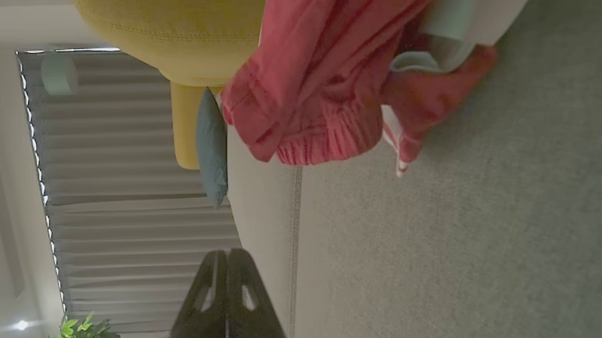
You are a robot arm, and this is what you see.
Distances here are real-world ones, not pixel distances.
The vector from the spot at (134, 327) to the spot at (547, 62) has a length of four hundred sixty-six centimetres.
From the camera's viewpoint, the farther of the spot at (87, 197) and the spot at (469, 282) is the spot at (87, 197).
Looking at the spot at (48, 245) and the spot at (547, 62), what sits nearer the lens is the spot at (547, 62).
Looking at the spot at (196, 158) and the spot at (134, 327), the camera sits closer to the spot at (196, 158).
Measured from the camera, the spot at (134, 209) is three hundred seventy-five centimetres away.
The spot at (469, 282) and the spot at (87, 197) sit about four hundred ten centimetres from each other.
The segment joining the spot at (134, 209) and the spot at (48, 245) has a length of one hundred centimetres.
